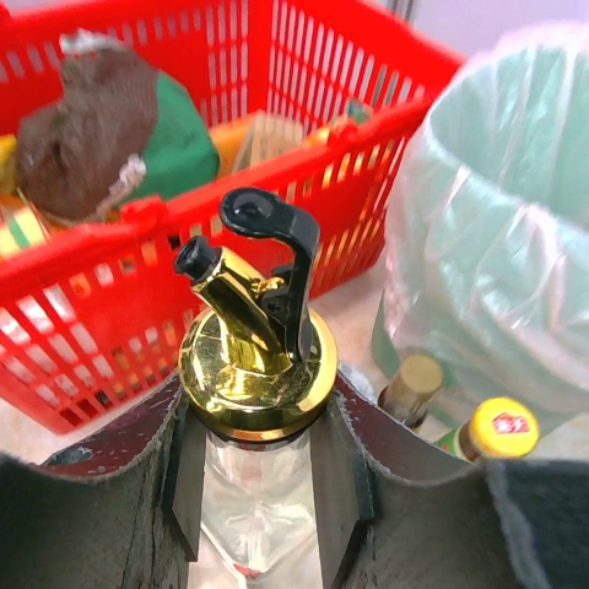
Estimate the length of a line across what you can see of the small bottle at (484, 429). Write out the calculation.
Actual size ≈ 4.8 cm
Edge pixels: (452, 431), (538, 426)
Apparent size = √((538 − 452)² + (431 − 426)²) = 86 px
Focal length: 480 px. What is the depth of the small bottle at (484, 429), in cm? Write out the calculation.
Distance = focal length × actual size / apparent size = 480 × 4.8 / 86 = 26.8 cm
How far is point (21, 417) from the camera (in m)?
0.441
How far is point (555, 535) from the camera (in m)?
0.031
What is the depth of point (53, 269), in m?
0.255
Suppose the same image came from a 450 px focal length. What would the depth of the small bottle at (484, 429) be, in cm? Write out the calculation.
Distance = focal length × actual size / apparent size = 450 × 4.8 / 86 = 25.1 cm
